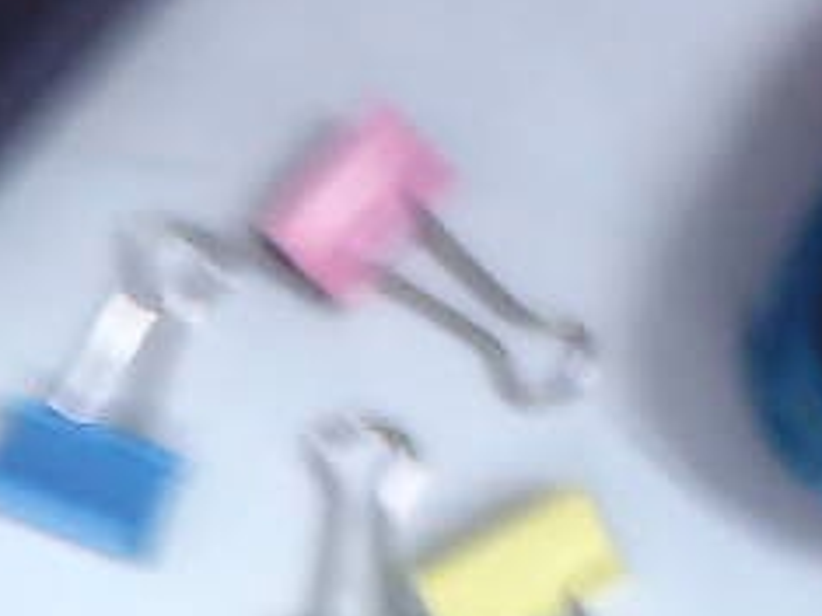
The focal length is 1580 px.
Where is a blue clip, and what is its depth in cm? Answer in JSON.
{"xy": [68, 463], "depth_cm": 21.7}
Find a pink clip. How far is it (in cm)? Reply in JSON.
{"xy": [355, 201], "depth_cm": 22.2}
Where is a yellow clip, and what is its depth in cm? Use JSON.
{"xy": [512, 582], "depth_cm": 21.0}
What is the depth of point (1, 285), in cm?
23.0
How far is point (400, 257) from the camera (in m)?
0.23
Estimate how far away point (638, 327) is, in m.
0.22
